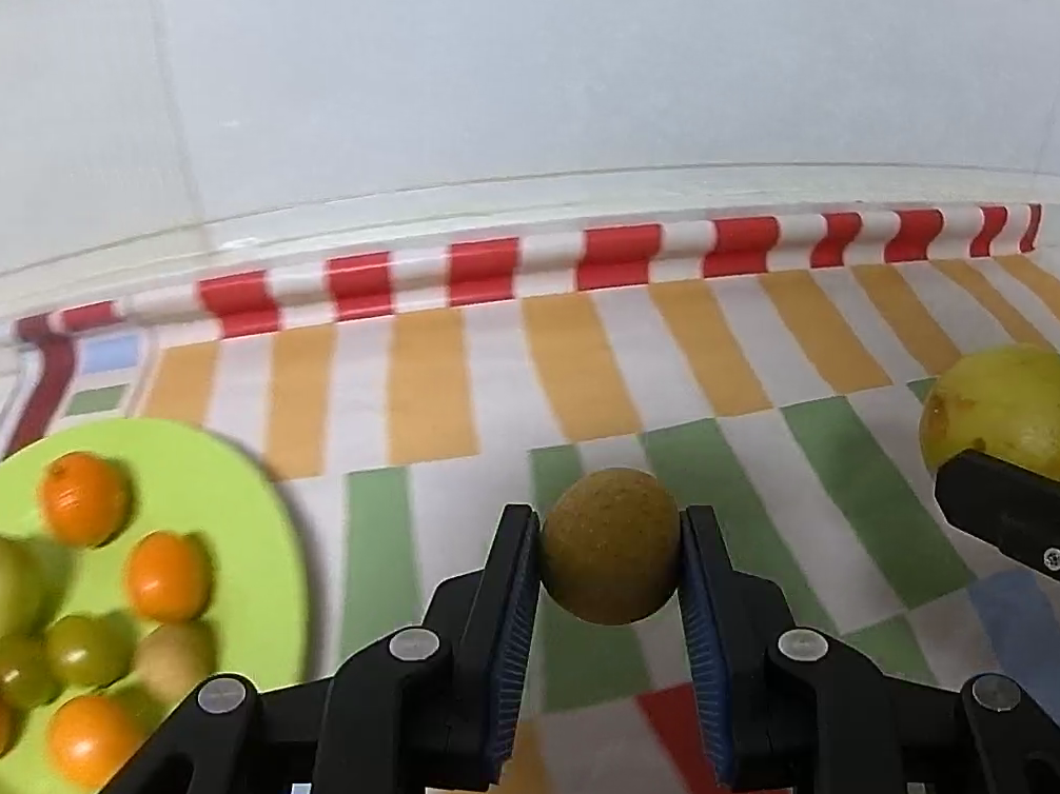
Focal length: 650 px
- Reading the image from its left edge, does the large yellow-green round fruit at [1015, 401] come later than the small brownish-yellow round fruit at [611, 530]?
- yes
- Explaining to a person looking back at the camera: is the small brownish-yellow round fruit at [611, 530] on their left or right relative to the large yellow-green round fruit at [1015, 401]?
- right
